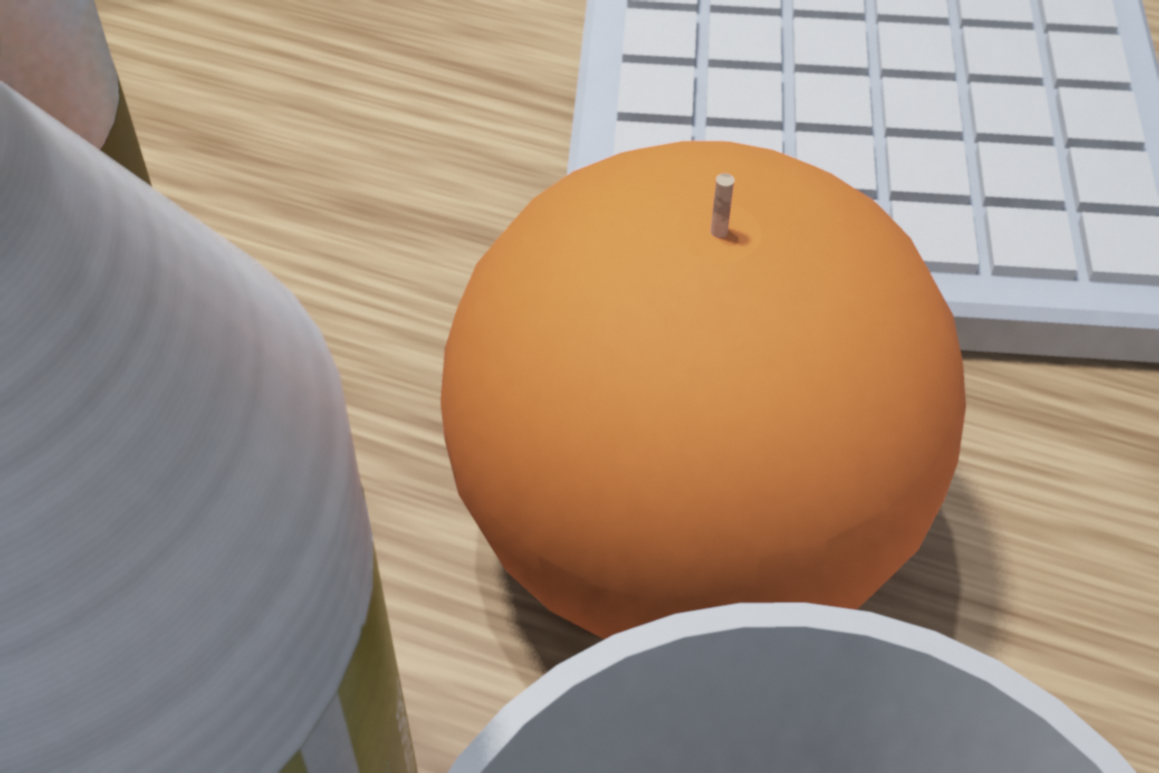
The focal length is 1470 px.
Please tell me the depth of pixel (17, 685) as seen from the camera.
Answer:
10.1 centimetres.
How much greater is the camera distance to pixel (435, 376) than to pixel (657, 706)?
Answer:
12.0 centimetres.
What depth does the camera see pixel (537, 329) at?
Answer:
20.8 centimetres.
Please report the distance between the lens and pixel (954, 424).
Answer:
21.8 centimetres.
What's the distance from my viewpoint to pixel (879, 269)?
Answer:
21.2 centimetres.
Estimate depth: pixel (304, 375).
Answer:
12.3 centimetres.
how far is it pixel (657, 706) to pixel (537, 329)
Answer:
6.1 centimetres.
dist pixel (435, 376) to pixel (954, 424)?
Answer:
11.1 centimetres.
